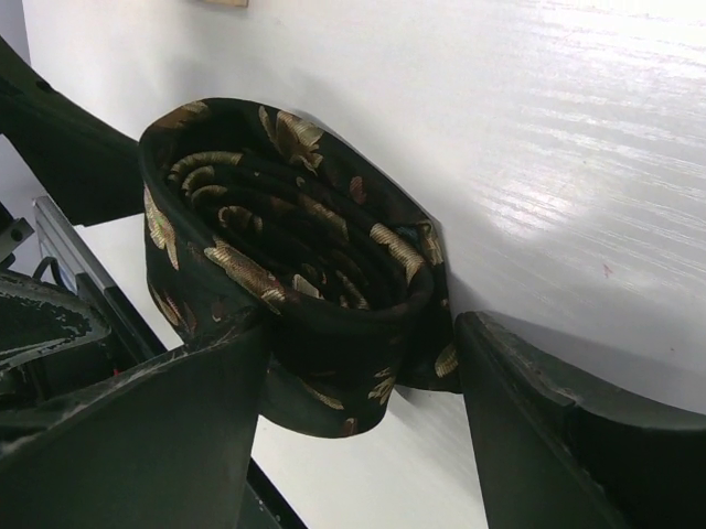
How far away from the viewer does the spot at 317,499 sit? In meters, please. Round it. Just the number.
0.25
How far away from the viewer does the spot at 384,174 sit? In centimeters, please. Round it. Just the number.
17
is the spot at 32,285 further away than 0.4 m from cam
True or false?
false
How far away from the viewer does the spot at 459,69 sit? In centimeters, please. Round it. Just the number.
14
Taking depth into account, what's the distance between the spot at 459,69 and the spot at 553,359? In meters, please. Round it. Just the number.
0.09
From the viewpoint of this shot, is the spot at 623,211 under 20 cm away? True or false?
true
